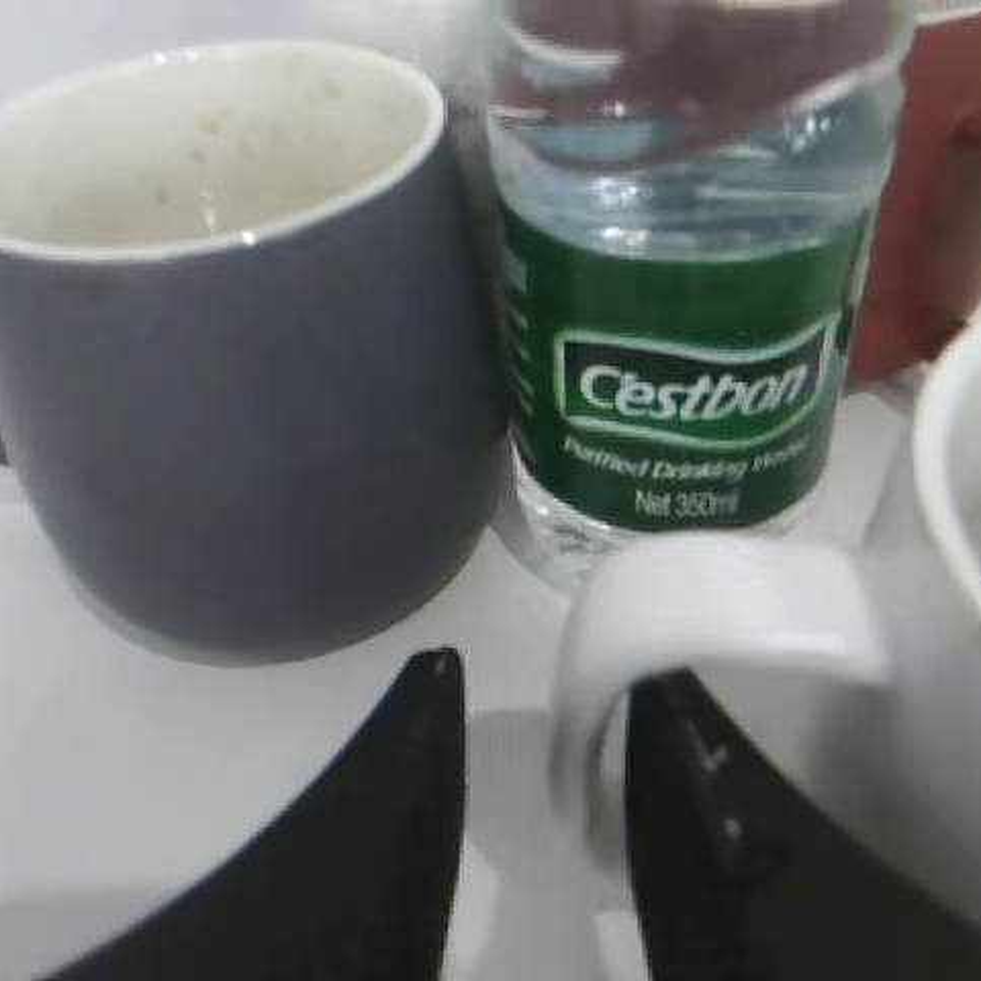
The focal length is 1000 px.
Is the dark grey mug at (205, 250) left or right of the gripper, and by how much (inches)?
left by 1.7 inches

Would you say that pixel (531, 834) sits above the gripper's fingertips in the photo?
no

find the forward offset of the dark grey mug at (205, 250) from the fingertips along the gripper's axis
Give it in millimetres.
~31 millimetres

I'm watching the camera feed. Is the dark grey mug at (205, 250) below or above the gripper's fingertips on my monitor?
above

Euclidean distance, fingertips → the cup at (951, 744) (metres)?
~0.049 metres

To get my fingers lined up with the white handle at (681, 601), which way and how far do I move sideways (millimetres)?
right by 14 millimetres

